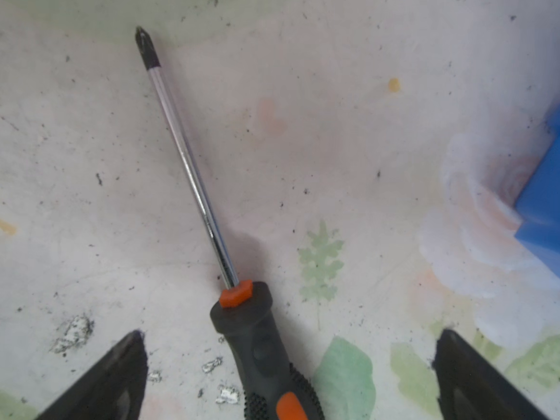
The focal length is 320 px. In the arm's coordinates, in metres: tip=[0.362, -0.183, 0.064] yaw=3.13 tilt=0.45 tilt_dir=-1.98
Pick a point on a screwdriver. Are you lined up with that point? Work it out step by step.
Screwdriver: at (272, 369)
Going straight down, the gripper lands at: (273, 297)
Gap right in the picture ≈ -0.002 m
Gap up in the picture ≈ -0.025 m
Picture right, in the arm's axes = (cos(yaw), sin(yaw)) = (cos(3.13), sin(3.13)) = (-1.000, 0.012)
Picture up, in the arm's axes = (-sin(yaw), cos(yaw)) = (-0.012, -1.000)
Move = gap right · picture right + gap up · picture up = -0.002 · (-1.000, 0.012) + (-0.025) · (-0.012, -1.000) = (0.002, 0.025) m
New position = tip + move = (0.362, -0.183) + (0.002, 0.025) = (0.364, -0.158) m
Distance to move = √(0.002² + 0.025²) = 0.025 m
Lined up (within 0.02 m)? 0.025 ≥ 0.02, so no
